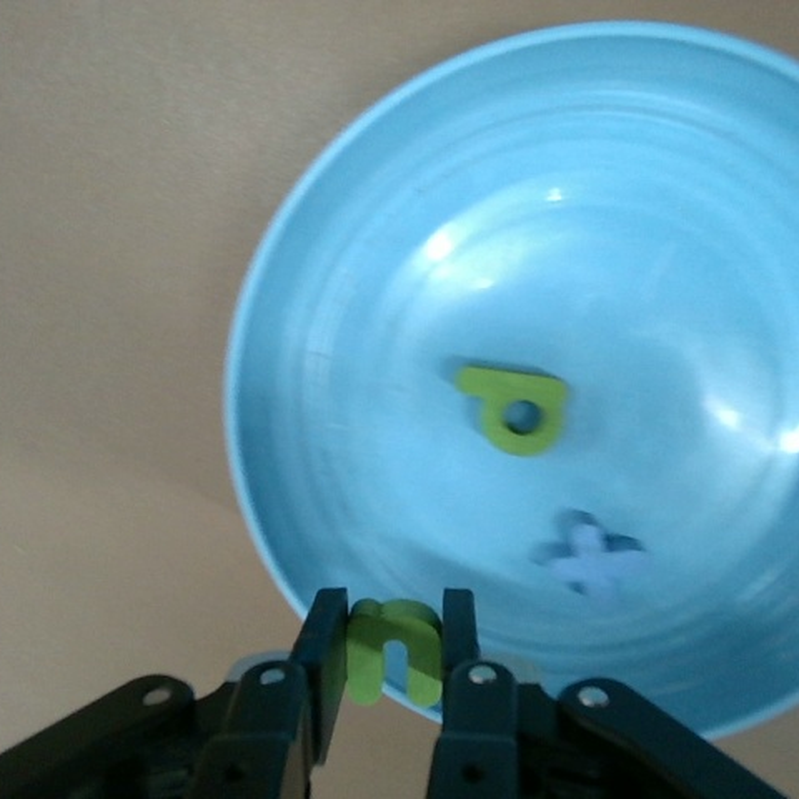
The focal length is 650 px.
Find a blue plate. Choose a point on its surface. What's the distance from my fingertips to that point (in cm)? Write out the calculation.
Where the fingertips would meet: pixel (392, 650), depth ≈ 16.4 cm
Blue plate: pixel (655, 220), depth ≈ 17.9 cm
Ahead = object depth − fingertip depth = 17.9 − 16.4 = 1.5 cm
Right of the fingertips ≈ 7.2 cm
Down from the fingertips ≈ -11.4 cm
Straight-line distance = √(ahead² + right² + down²) = √(1.5² + 7.2² + (-11.4)²) = 13.6 cm
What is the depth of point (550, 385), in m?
0.186
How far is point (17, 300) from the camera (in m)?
0.201
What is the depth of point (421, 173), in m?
0.173
